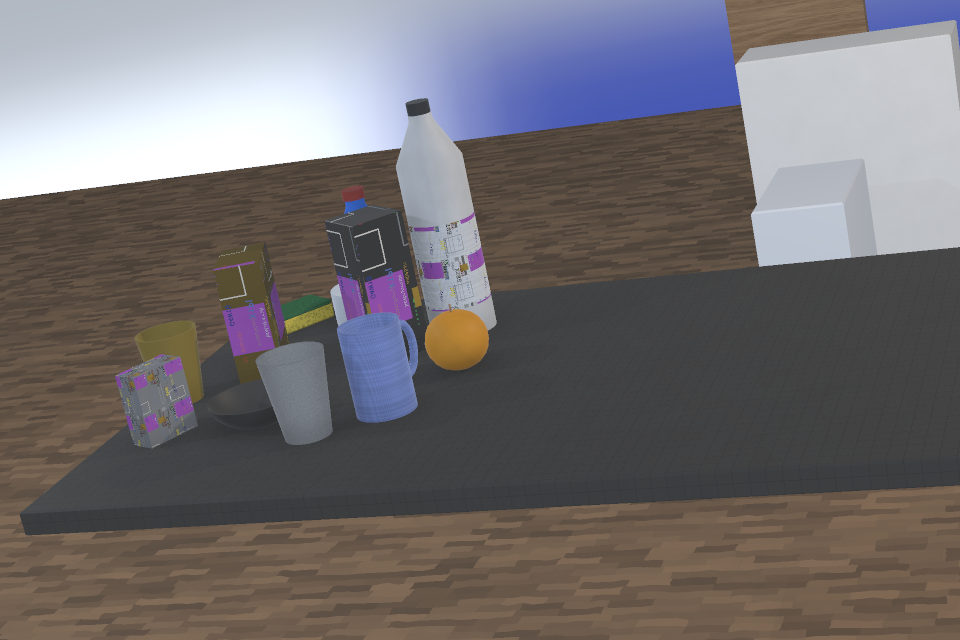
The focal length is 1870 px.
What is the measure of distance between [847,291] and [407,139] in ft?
1.930

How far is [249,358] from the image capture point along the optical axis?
7.953 feet

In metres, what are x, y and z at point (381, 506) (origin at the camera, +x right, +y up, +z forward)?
(-0.105, -0.199, 1.995)

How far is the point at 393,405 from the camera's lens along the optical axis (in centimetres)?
219.4

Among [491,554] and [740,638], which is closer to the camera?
[740,638]

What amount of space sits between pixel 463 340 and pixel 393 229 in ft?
0.631

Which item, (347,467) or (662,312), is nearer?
(347,467)

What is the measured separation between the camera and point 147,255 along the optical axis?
6.374 meters

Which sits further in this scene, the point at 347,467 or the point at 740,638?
the point at 740,638

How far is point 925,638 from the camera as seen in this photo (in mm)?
2862

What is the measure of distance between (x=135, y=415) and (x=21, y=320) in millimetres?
3736

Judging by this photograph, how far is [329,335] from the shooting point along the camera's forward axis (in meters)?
2.579

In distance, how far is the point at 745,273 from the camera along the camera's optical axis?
247.3cm

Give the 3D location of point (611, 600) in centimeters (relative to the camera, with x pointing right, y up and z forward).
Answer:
(22.5, -48.0, 319.6)

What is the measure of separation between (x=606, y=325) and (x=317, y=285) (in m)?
3.245

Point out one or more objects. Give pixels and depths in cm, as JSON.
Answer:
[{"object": "sponge", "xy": [306, 312], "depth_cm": 263.8}]

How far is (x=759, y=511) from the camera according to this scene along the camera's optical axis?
3.421 m

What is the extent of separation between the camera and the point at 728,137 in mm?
6342
